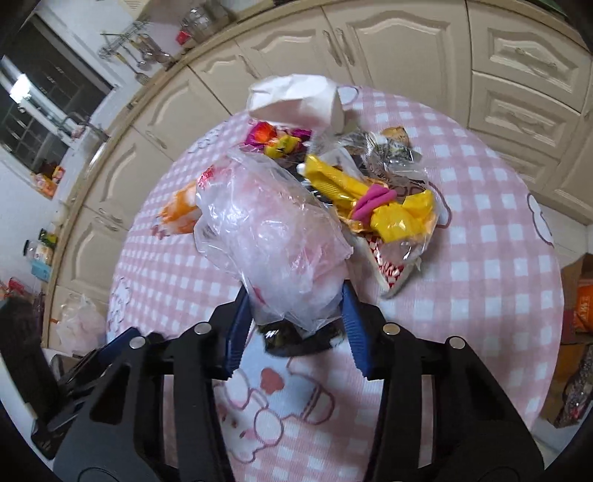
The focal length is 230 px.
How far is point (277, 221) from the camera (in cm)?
10.6
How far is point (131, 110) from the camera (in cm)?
103.2
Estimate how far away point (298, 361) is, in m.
0.136
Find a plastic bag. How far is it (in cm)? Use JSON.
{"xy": [262, 228], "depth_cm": 10.6}
